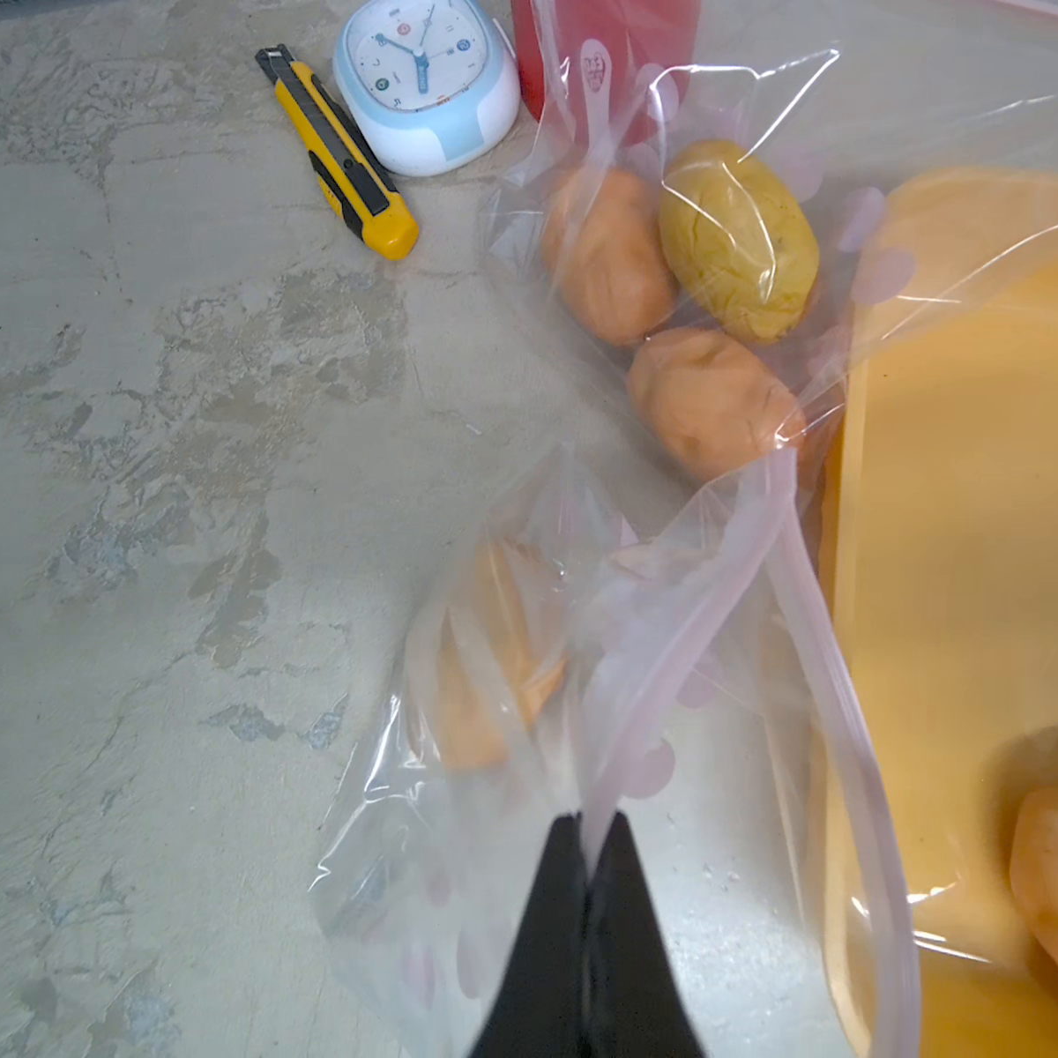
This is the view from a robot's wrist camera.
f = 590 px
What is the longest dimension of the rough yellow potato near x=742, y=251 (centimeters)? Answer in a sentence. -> It's 8.7 cm long.
